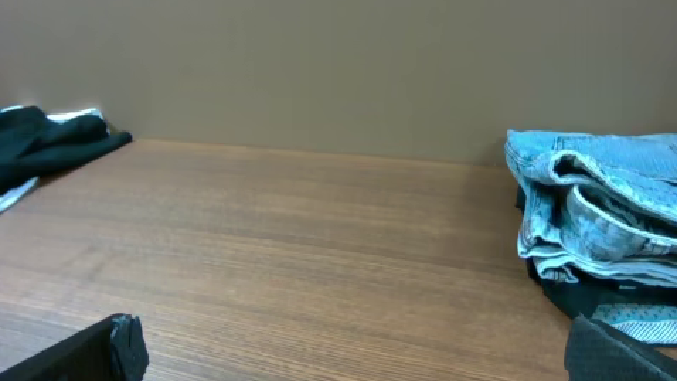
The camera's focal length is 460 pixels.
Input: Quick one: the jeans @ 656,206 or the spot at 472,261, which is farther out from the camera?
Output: The spot at 472,261.
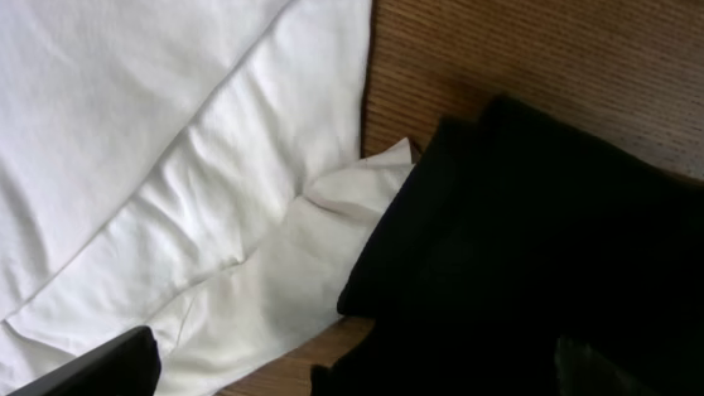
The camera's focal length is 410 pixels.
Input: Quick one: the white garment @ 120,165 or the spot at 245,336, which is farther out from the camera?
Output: The spot at 245,336.
